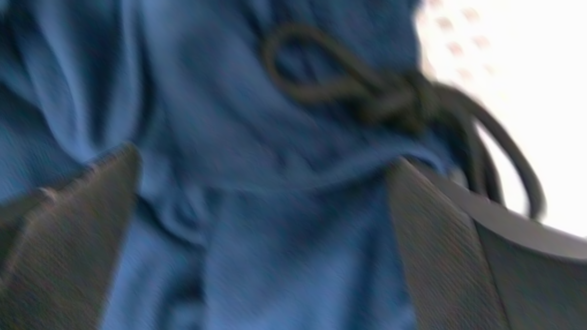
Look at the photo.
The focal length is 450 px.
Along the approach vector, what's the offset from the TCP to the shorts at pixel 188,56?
0.7in

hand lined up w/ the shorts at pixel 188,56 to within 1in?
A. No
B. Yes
A

